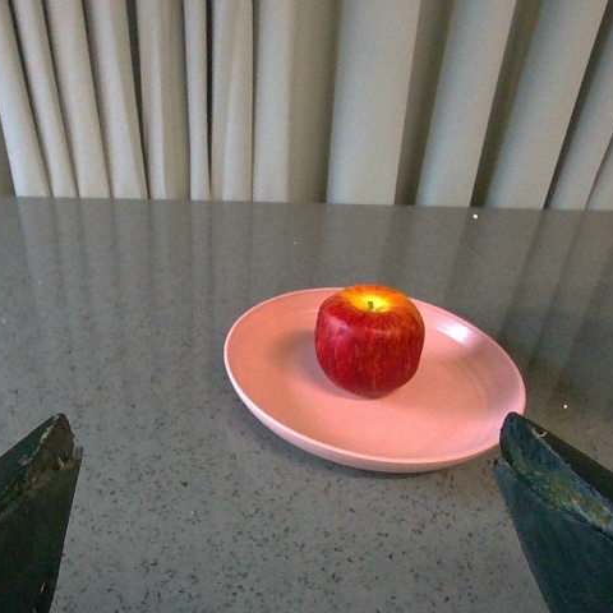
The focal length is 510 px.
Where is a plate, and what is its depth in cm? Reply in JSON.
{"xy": [443, 418], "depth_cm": 32.9}
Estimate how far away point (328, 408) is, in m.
0.337
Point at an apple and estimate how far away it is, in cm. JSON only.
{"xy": [369, 328], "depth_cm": 31.1}
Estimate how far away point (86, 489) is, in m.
0.277
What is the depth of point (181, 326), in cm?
43.0
